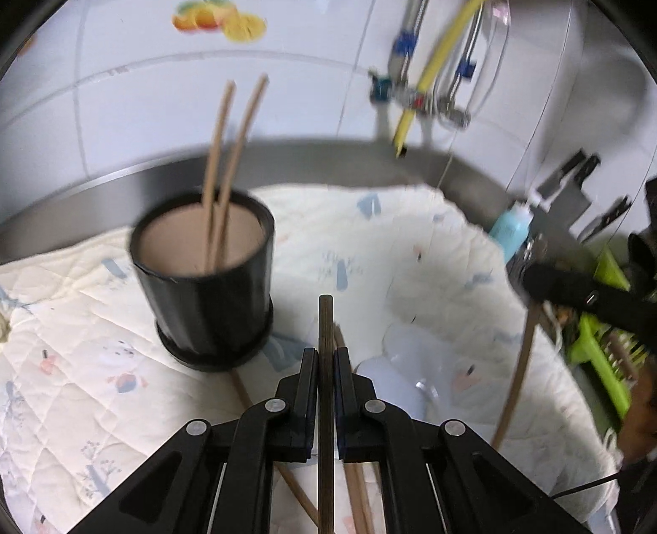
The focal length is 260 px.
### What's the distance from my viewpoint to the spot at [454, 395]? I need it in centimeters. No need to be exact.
21cm.

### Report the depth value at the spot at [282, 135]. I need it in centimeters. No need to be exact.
30cm.

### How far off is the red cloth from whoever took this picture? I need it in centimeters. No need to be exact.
Can't see any red cloth.

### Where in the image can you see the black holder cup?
[210, 298]

